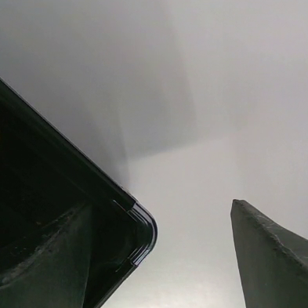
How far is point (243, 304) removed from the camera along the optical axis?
7.71 inches

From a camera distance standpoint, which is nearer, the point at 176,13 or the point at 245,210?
the point at 245,210

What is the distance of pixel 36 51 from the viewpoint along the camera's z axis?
0.485 ft

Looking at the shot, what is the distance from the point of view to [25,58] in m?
0.147

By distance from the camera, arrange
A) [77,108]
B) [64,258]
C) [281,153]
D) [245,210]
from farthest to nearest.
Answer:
1. [281,153]
2. [77,108]
3. [245,210]
4. [64,258]

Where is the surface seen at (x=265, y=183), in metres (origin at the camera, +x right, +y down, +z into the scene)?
(0.064, 0.017, 0.189)

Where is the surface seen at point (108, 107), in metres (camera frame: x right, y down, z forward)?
(-0.021, -0.022, 0.159)

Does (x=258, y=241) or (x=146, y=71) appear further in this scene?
(x=146, y=71)

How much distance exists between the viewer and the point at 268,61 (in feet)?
0.590

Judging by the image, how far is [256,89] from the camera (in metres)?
0.180

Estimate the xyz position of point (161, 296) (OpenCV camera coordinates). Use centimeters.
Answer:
(0.4, 7.7, 17.9)

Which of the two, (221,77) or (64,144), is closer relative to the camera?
(64,144)

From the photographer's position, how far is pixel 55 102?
0.153 m

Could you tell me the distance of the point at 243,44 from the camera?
0.573 feet

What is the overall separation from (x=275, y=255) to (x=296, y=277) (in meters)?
0.014

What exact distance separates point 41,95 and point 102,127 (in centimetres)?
3.0

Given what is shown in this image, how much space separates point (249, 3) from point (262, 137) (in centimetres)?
7.0

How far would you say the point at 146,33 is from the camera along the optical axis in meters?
0.160

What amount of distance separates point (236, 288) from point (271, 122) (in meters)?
0.098

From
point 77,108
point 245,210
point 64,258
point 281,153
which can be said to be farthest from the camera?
point 281,153

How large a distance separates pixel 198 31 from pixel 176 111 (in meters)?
0.041

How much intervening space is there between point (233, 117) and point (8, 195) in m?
0.115

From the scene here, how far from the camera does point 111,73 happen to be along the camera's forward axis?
158mm
